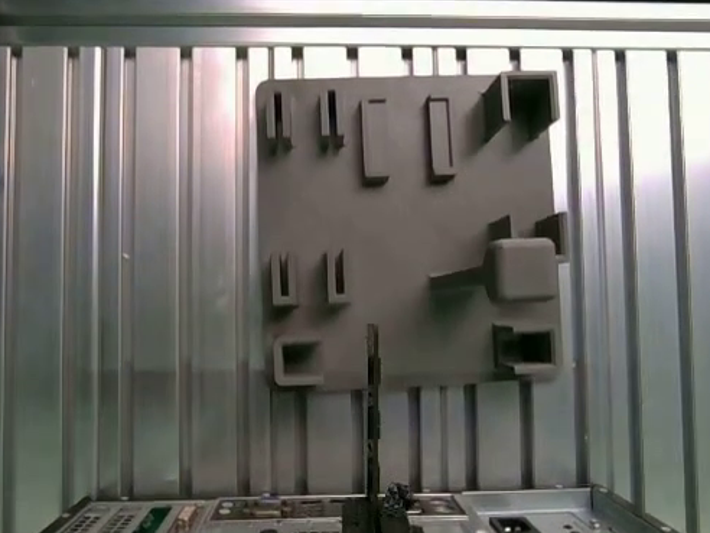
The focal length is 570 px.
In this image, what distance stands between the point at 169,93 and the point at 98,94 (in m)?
0.050

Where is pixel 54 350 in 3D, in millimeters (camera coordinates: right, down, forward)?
(-205, 57, 381)

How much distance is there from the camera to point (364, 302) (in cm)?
39.3

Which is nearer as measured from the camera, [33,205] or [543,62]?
[33,205]

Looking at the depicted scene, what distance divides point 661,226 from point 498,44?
0.177 m

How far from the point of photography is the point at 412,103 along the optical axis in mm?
405

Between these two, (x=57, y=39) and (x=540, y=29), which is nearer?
(x=57, y=39)

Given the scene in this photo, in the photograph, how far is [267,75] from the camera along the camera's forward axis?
1.335ft

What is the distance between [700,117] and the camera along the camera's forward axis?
0.429 m

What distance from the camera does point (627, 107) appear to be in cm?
42.6

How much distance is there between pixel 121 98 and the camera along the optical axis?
0.399m

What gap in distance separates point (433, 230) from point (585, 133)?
13.5cm

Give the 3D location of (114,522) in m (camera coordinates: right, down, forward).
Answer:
(-0.142, 0.151, 0.327)

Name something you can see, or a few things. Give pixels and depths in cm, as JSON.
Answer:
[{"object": "ribbed table", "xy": [139, 293], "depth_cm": 38.9}]

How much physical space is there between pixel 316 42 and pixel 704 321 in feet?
1.127

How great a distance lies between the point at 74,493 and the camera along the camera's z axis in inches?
14.71

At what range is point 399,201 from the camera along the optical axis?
0.399m
